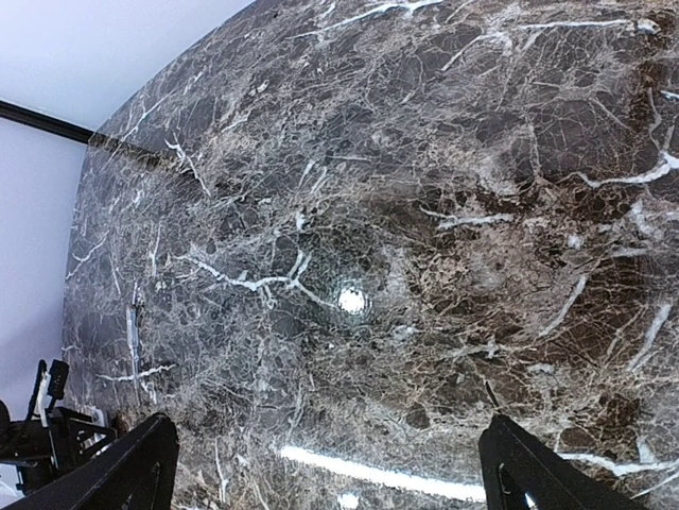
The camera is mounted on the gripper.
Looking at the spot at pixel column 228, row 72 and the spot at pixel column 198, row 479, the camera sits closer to the spot at pixel column 198, row 479.
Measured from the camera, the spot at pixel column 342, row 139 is 27.5 centimetres away.
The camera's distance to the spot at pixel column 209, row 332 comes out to 33.3 centimetres.
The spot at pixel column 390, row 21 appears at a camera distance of 26.5 centimetres.
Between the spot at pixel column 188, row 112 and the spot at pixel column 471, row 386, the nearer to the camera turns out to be the spot at pixel column 471, row 386.
